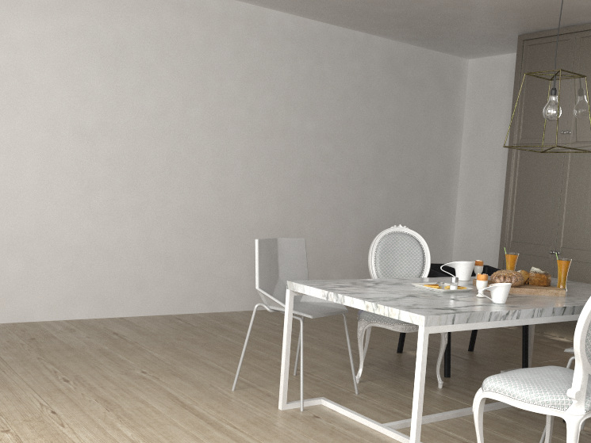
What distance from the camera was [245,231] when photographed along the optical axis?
5.56m

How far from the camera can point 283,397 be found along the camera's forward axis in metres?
3.13

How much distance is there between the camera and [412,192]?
21.4 feet

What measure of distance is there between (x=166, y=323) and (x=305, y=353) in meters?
1.15

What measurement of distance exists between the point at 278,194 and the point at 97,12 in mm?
1895

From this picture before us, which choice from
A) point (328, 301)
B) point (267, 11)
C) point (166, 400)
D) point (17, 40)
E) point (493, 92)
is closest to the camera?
point (166, 400)

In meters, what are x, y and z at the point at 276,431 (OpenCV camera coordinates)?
(-0.08, 0.86, 2.85)

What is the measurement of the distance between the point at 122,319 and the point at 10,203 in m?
1.07

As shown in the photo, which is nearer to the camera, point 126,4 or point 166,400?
point 166,400

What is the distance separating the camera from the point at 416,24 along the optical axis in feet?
18.5

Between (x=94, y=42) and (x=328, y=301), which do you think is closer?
(x=328, y=301)

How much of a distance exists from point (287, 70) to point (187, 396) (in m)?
3.17

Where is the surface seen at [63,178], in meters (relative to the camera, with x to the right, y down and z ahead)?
(-1.53, -0.28, 4.76)

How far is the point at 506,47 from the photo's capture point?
618cm

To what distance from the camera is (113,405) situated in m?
3.07

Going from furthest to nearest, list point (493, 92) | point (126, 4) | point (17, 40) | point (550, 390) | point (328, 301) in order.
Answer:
point (493, 92) → point (126, 4) → point (17, 40) → point (328, 301) → point (550, 390)

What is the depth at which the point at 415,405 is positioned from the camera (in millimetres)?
2428

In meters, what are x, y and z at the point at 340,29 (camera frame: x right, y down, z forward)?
(0.38, -1.61, 5.93)

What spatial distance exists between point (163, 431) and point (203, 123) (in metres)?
2.95

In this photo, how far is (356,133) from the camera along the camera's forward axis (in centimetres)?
611

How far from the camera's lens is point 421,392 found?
2.42 m

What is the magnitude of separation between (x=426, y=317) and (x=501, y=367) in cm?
203
